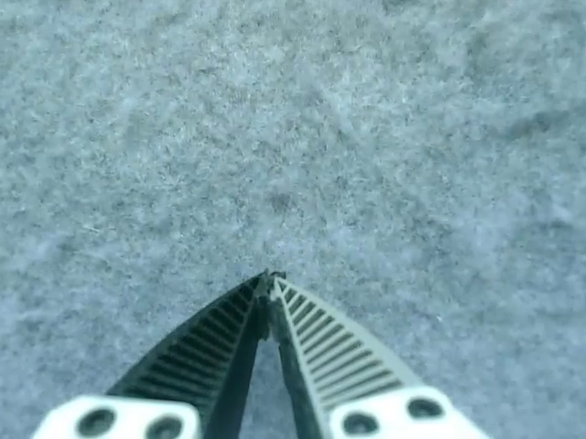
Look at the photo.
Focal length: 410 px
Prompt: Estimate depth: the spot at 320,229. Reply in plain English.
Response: The spot at 320,229 sits 139 mm from the camera.

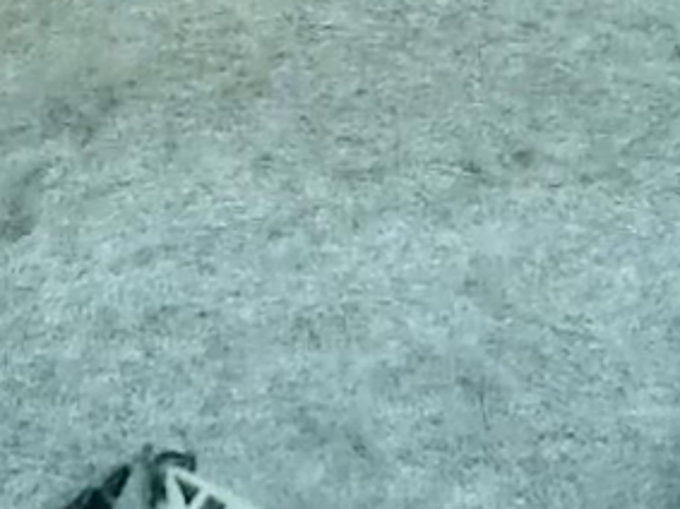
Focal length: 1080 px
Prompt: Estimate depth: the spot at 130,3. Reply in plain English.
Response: The spot at 130,3 sits 339 mm from the camera.

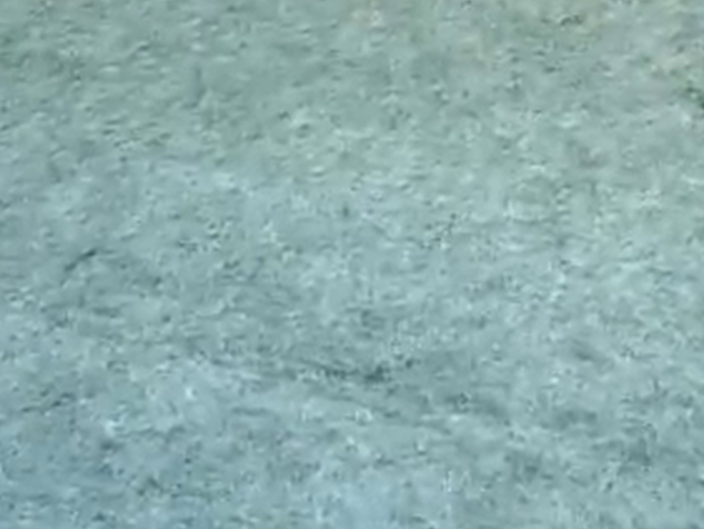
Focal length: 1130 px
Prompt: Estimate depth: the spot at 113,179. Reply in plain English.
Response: The spot at 113,179 sits 320 mm from the camera.

